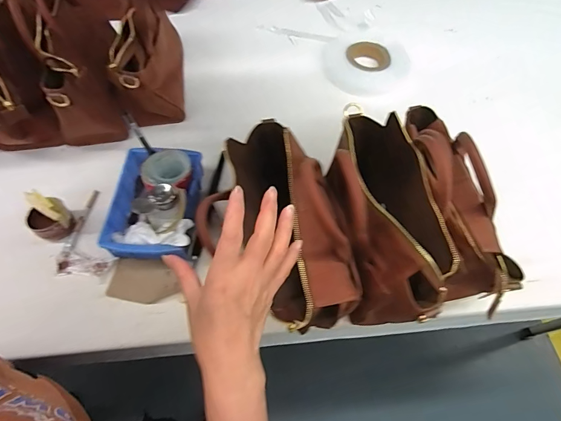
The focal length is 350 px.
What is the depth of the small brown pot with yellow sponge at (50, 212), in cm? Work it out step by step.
Endpoints: (25, 220), (76, 220)
Actual size: about 8.4 cm
Size in pixels = 76 - 25 = 51 px
Distance = focal length * actual size / size in pixels = 350 * 8.4 / 51 = 57.6 cm
